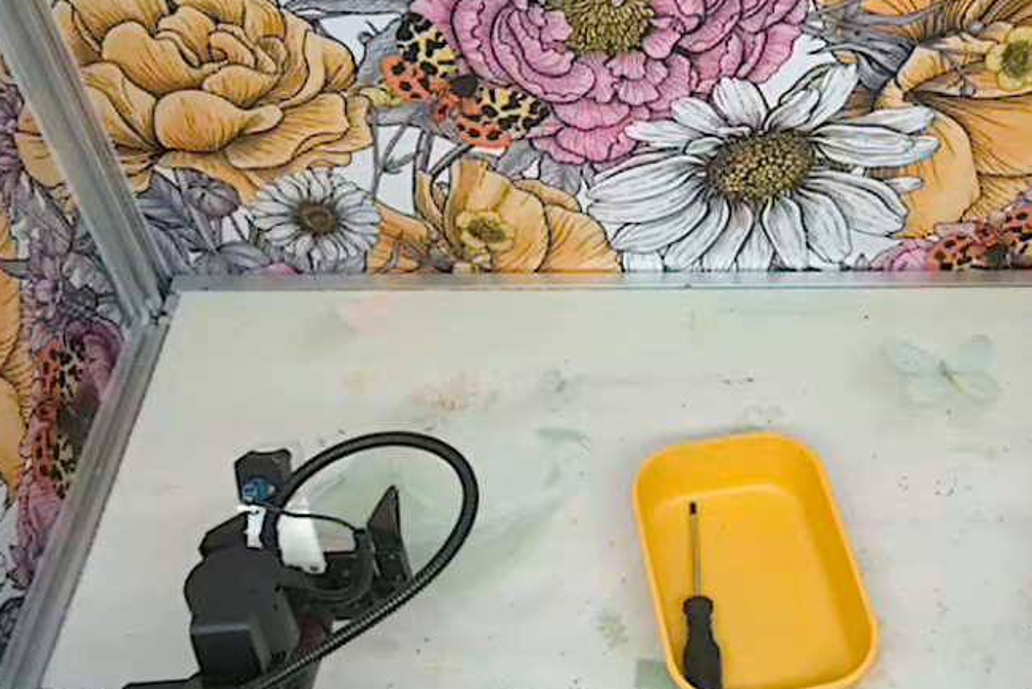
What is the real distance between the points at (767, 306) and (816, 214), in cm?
10.6
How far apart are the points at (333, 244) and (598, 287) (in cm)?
27.9
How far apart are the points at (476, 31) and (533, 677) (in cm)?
55.6
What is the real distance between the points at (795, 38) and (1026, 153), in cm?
26.7
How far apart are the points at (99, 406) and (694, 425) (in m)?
0.591
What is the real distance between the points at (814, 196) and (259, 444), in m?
0.618
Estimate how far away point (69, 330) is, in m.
1.134
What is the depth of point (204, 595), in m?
0.725
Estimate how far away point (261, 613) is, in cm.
72.8
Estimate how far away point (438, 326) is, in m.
1.217
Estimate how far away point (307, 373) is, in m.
1.170
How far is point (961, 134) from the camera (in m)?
1.151
